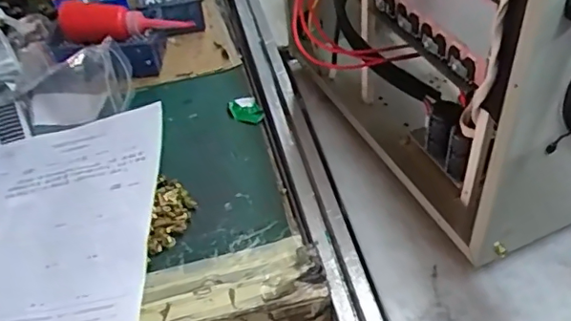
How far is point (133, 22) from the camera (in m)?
0.689
